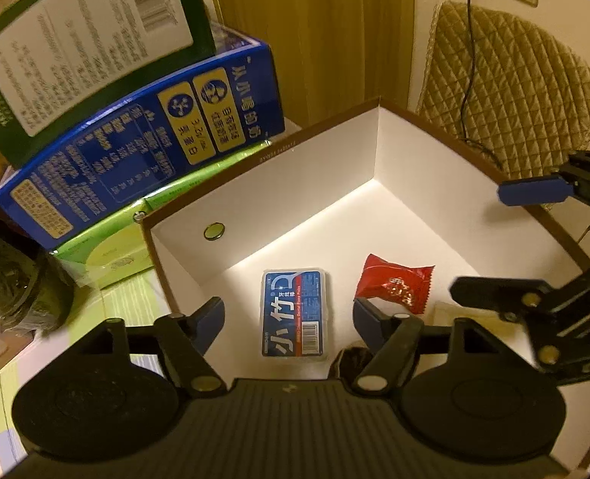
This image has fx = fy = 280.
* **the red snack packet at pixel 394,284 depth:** 9 in
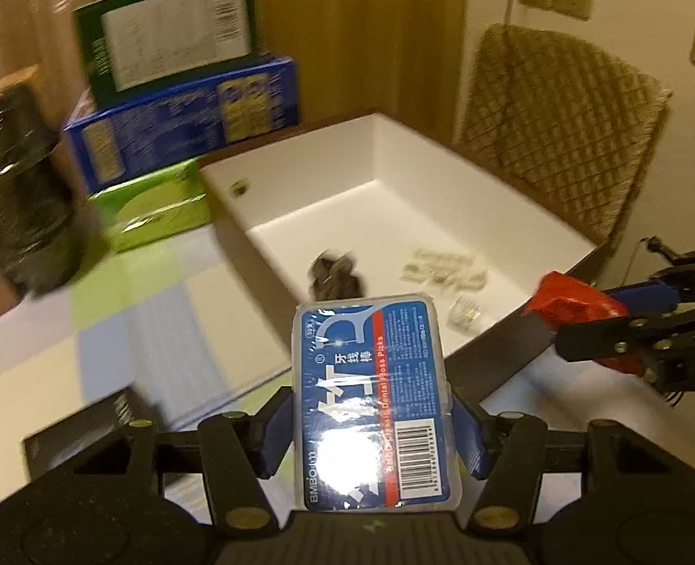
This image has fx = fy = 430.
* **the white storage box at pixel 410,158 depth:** 20 in
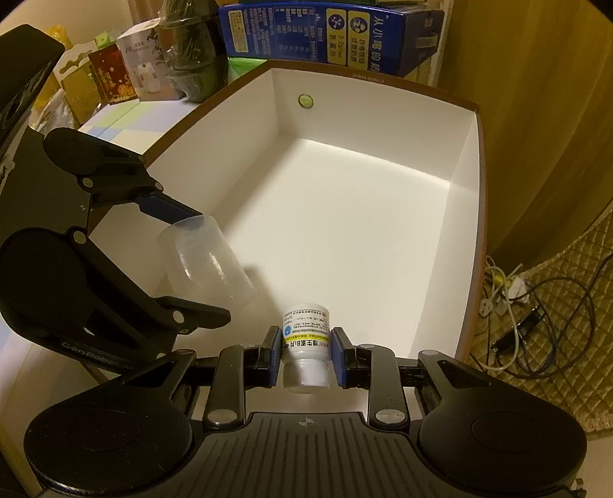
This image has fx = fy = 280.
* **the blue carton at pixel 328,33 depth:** 10 in
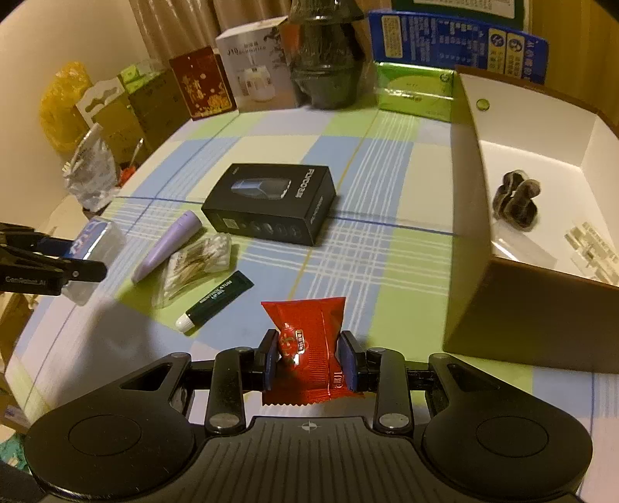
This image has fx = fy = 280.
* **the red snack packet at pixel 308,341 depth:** 5 in
